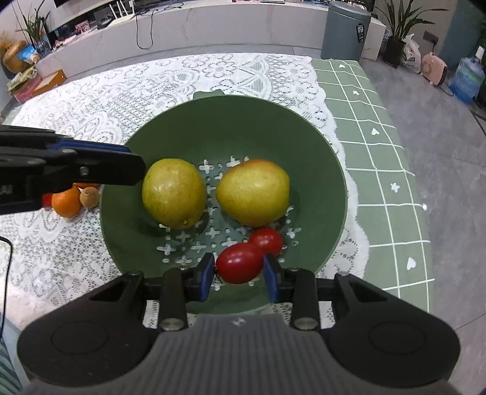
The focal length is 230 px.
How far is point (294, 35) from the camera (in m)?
1.135
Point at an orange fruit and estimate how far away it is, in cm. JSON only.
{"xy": [66, 203], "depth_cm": 22.6}
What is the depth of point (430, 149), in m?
0.800
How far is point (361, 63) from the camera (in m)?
1.141
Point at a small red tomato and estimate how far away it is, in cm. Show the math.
Location: (240, 262)
Edges: (234, 244), (246, 282)
Span in pixels = sqrt((246 - 234)**2 + (282 - 244)**2) = 40 px
Actual span ~ 2.7 cm
Distance = focal length * actual span / span in pixels = 230 * 2.7 / 40 = 15.5 cm
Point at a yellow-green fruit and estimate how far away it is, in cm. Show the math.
Location: (254, 191)
Edges: (224, 174), (286, 209)
Span in pixels = sqrt((286 - 224)**2 + (209 - 174)**2) = 71 px
Actual span ~ 6.2 cm
Distance = focal length * actual span / span in pixels = 230 * 6.2 / 71 = 20.1 cm
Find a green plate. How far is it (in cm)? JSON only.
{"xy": [213, 132], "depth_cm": 23.8}
